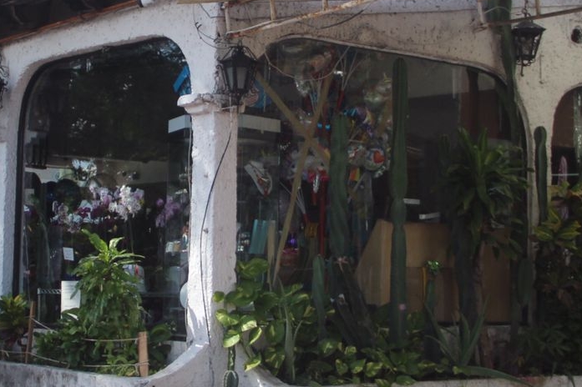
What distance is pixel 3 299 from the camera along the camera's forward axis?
8.40m

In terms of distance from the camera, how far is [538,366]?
8.73m

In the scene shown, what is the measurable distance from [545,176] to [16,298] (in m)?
4.20

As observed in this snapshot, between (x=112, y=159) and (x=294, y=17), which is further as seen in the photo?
(x=112, y=159)

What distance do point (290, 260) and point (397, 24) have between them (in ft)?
6.29

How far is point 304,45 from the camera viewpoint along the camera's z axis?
7.91m

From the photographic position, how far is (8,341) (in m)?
8.30

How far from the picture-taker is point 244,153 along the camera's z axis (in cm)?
763

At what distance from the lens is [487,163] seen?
27.1 ft

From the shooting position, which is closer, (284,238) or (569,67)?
(284,238)

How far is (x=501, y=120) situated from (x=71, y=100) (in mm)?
3424

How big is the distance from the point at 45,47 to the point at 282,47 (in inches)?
83.5

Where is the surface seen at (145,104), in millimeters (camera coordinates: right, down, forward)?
(-1070, -655, 8373)

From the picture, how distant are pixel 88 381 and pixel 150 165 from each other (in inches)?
70.9

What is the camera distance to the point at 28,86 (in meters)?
9.14

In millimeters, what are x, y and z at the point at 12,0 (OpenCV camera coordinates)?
(-2100, -1464, 8479)

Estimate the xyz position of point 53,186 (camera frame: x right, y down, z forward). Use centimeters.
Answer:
(-189, -6, 903)

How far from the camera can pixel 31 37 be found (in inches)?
350

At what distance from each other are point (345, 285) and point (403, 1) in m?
2.09

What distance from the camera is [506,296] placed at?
30.4ft
